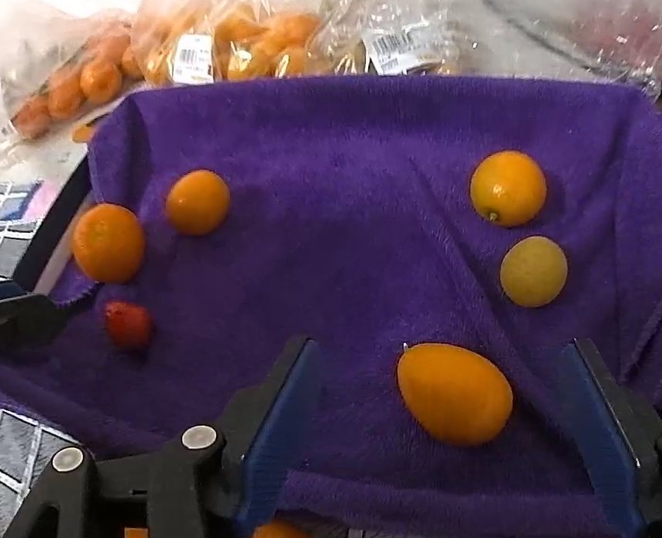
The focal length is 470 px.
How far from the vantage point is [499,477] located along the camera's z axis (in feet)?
0.485

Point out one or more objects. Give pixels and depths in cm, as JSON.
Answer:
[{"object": "purple towel", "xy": [355, 240], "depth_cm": 22.2}]

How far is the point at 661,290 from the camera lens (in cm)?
14.8

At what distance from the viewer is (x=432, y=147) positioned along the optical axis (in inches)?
9.47

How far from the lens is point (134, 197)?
273 millimetres

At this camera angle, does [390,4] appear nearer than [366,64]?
Yes

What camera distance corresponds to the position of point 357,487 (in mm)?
131

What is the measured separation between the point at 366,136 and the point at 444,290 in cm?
10.6

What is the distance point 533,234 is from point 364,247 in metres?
0.078

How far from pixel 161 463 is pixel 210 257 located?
0.551ft

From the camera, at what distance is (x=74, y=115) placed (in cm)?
37.4

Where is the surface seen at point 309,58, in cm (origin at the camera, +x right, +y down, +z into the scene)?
(-1.7, -12.6, 26.9)

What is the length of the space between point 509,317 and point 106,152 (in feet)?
0.819

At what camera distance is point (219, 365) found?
0.200 metres

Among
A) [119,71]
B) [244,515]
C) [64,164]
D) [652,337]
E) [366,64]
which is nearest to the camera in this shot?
[244,515]

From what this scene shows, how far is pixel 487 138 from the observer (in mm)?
229

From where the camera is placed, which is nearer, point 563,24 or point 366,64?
point 563,24

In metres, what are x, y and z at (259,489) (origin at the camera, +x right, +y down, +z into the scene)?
(-0.014, 0.038, 0.077)
